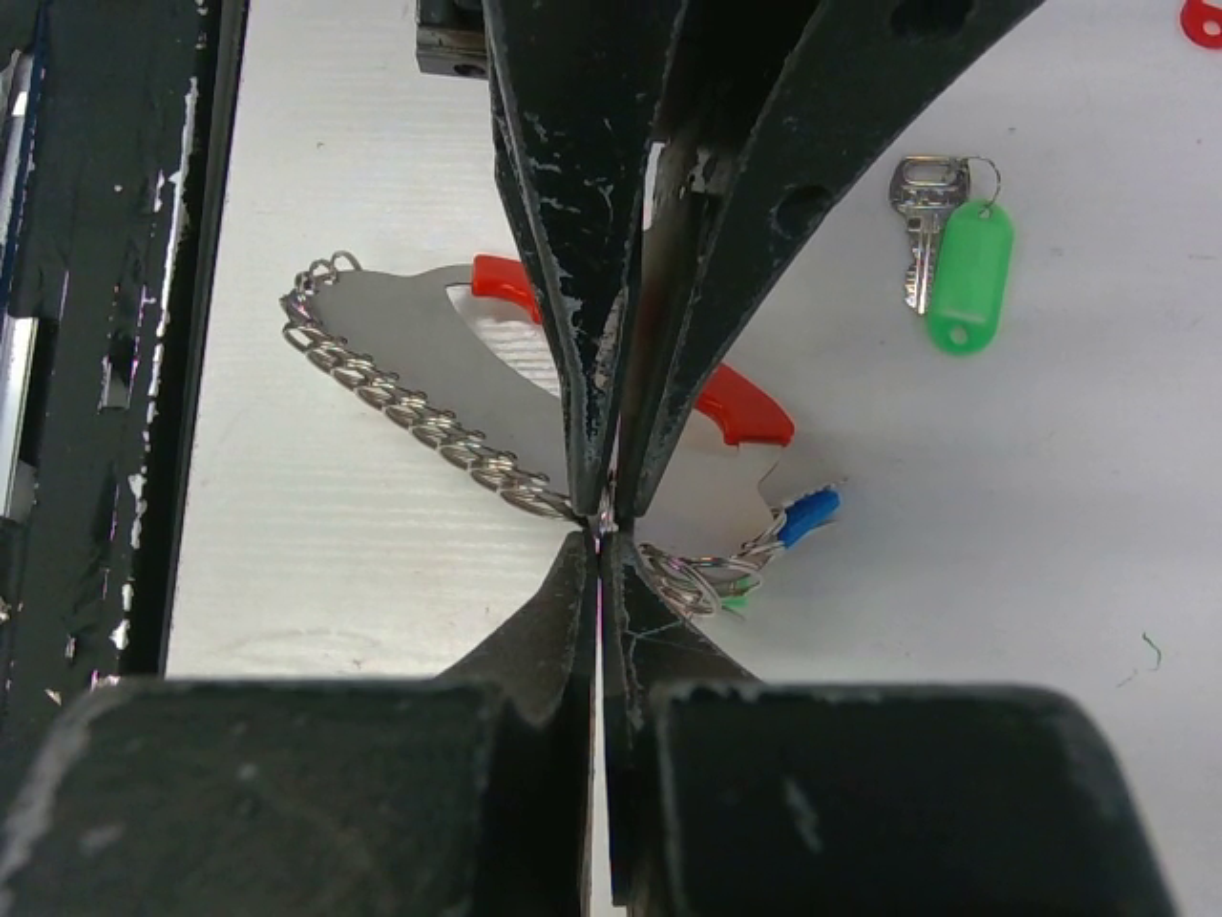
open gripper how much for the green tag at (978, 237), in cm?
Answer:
approx. 2.1 cm
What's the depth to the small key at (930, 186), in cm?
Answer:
approx. 23.8 cm
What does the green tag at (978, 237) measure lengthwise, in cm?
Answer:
approx. 4.9 cm
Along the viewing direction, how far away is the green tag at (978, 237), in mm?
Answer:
approx. 230 mm
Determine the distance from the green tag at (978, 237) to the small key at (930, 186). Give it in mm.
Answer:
approx. 24 mm
